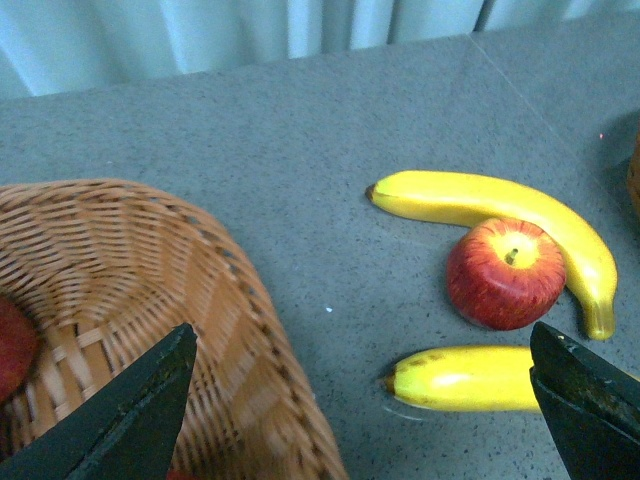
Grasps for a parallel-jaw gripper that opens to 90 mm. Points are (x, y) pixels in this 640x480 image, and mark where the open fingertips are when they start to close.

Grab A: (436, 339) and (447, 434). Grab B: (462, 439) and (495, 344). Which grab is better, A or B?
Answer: A

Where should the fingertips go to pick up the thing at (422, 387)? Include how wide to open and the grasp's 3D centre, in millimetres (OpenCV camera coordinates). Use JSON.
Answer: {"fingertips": [[430, 330], [475, 450]], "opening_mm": 72, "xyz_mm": [80, 85, 242]}

